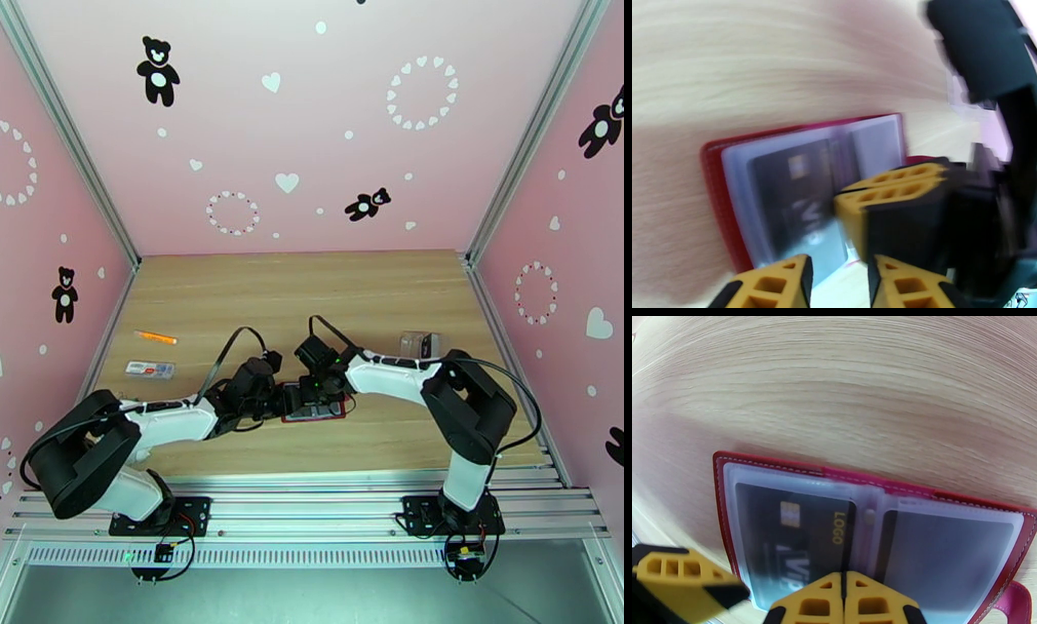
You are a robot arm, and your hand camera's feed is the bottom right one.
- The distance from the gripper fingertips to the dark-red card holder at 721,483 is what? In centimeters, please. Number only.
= 7.6
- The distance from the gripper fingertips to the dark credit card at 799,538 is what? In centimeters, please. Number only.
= 3.0
